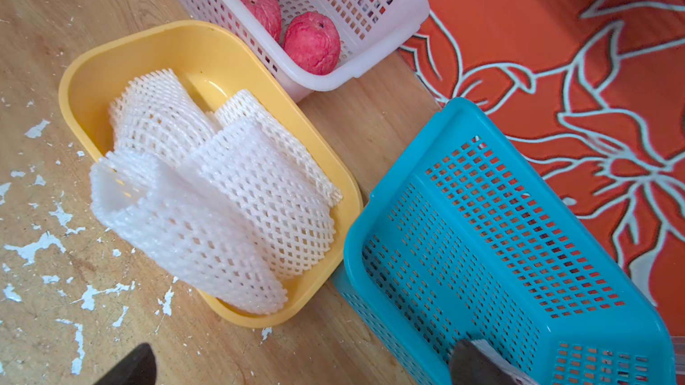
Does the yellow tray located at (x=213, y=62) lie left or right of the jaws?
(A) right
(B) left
B
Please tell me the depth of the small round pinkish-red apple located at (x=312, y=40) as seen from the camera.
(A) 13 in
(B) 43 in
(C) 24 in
A
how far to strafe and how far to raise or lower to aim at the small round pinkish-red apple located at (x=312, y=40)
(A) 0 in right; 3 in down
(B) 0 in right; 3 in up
B
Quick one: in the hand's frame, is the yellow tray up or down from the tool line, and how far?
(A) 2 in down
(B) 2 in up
B
